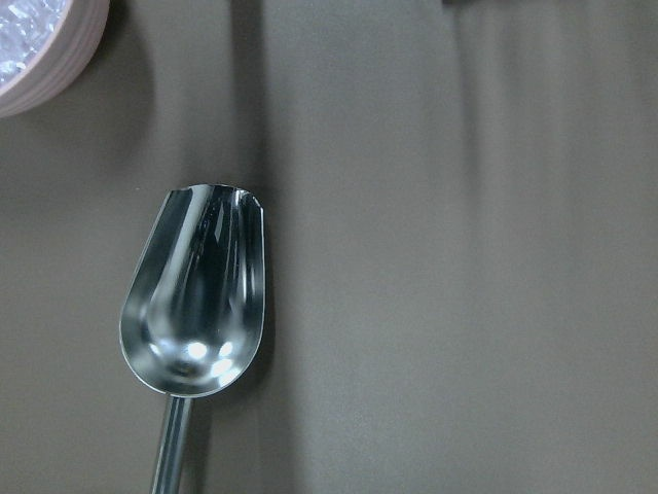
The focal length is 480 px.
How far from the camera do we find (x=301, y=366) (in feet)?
1.175

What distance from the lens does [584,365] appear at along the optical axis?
349mm

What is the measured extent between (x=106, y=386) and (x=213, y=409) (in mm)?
85

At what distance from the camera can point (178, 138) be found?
353mm

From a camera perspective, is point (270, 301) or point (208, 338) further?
point (270, 301)

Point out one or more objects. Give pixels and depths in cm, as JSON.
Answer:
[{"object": "steel scoop", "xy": [196, 298], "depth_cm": 33.0}]

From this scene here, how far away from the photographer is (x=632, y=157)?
0.340m

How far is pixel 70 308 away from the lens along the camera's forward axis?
363 mm

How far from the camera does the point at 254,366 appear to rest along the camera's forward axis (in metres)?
0.359

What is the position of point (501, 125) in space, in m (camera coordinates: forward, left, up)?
(0.343, -0.123, 0.087)

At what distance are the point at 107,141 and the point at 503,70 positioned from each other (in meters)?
0.295

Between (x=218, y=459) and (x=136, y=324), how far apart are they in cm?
12.7

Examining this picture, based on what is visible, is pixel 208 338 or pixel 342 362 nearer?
pixel 208 338

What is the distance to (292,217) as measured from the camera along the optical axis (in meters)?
0.353

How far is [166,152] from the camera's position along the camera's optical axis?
354mm

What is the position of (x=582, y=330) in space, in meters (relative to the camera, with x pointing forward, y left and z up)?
(0.348, -0.185, -0.063)

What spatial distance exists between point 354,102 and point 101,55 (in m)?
0.191
